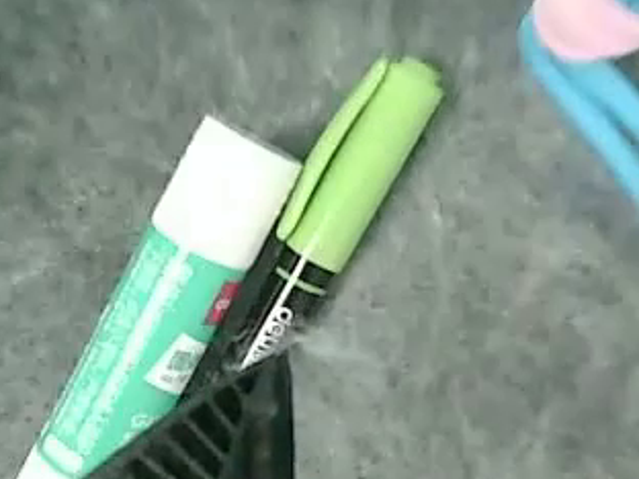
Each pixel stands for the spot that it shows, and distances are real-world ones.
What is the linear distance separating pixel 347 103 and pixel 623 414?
0.276 ft

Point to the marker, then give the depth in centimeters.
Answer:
(347, 183), 17.2 centimeters

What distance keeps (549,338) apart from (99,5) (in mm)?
109

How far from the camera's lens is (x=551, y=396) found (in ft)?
0.60

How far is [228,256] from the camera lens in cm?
16.6

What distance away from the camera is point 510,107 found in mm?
178

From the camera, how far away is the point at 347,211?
0.17m

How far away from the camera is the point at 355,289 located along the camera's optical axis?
0.18m

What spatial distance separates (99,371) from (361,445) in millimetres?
54

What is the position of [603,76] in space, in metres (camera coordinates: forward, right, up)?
(0.171, 0.053, 0.031)

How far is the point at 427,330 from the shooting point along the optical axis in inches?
7.24

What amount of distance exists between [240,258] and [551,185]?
0.06m

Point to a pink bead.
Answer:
[609, 21]

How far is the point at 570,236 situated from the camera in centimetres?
18.1

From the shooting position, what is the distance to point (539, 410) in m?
0.18

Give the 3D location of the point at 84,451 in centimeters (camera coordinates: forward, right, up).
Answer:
(17.0, -4.2, -3.8)
